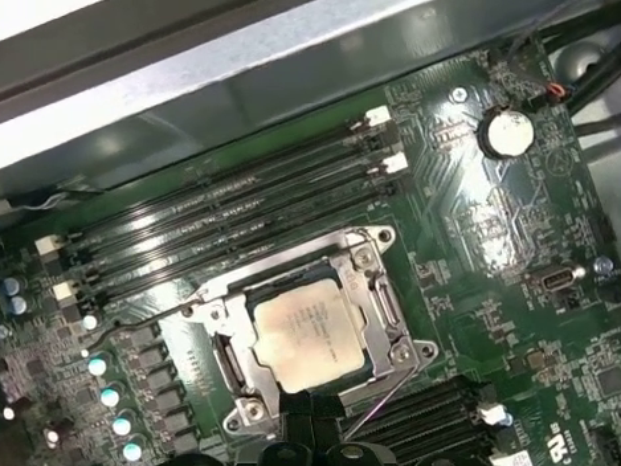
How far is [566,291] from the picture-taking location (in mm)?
241

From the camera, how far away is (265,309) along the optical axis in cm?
23.2

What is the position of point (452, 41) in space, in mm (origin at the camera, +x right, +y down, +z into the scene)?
(55, -74, 202)

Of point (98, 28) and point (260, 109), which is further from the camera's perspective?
point (260, 109)

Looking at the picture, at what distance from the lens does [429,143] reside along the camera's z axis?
0.239m

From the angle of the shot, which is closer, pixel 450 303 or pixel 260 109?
pixel 260 109

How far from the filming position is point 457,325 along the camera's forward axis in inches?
9.70

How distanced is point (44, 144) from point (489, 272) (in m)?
0.207

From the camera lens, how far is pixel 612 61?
248 mm

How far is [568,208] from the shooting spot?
0.245 meters

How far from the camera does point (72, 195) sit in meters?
0.223

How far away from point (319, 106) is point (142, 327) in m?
0.126

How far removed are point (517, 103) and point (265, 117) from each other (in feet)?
0.384

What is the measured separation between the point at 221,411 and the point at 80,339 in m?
0.073

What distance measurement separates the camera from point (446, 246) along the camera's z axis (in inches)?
9.57

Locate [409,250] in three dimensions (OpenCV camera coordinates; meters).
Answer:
(0.045, 0.008, 0.242)

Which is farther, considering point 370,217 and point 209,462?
point 370,217
